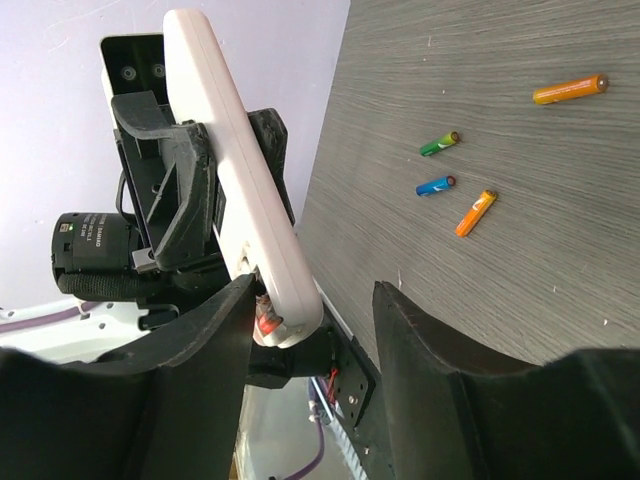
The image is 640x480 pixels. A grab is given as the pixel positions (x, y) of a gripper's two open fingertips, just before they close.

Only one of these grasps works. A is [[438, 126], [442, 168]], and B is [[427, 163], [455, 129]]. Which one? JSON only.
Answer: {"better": "A", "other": "slips"}

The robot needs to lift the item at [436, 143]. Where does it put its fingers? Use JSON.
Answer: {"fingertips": [[440, 131], [441, 162]]}

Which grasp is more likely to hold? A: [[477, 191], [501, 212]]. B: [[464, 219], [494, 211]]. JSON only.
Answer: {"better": "A", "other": "slips"}

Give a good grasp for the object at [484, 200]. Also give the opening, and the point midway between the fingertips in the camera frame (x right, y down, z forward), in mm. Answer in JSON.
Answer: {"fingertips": [[469, 203], [489, 228]], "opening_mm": 30, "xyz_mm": [123, -19, 305]}

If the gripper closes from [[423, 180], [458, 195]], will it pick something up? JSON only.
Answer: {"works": false, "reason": "slips"}

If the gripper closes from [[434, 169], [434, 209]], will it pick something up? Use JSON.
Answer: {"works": true}

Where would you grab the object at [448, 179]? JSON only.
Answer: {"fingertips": [[437, 171], [438, 205]]}

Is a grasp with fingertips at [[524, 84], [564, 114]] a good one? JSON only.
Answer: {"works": false, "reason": "slips"}

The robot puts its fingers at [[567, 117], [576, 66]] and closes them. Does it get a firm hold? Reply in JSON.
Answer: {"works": true}

